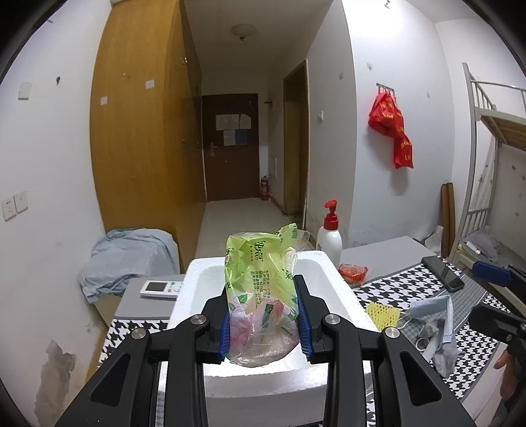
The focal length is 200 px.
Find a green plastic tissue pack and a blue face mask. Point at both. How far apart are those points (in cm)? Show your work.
Green plastic tissue pack: pixel (260, 261), depth ≈ 10.7 cm
Blue face mask: pixel (430, 306), depth ≈ 26.1 cm
Gap in the image plane ≈ 33.6 cm
Depth gap = 26.1 - 10.7 = 15.4 cm
Distance = sqrt(gap in the image plane^2 + depth gap^2) = sqrt(33.6^2 + 15.4^2) = 37.0 cm
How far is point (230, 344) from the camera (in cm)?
8.4
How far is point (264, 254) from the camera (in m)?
0.109
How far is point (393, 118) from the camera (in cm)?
103.7
